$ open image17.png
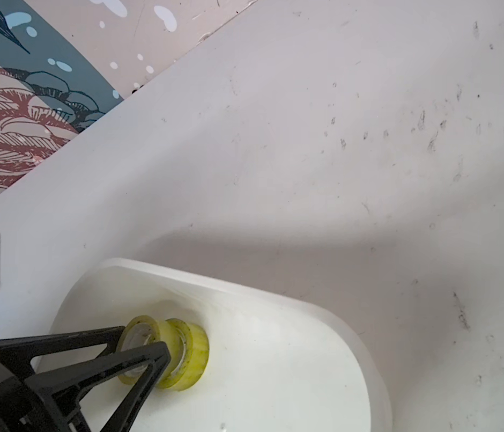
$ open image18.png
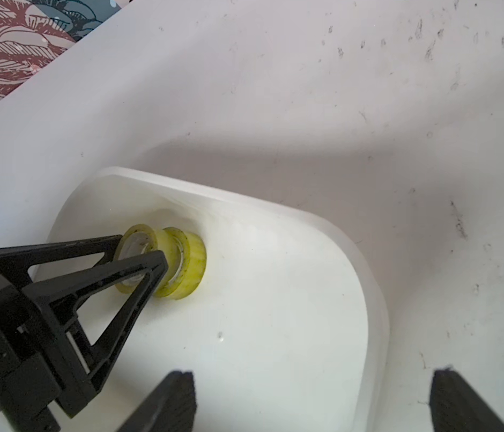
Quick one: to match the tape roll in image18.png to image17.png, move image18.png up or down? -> down
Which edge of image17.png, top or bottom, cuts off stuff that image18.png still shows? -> bottom
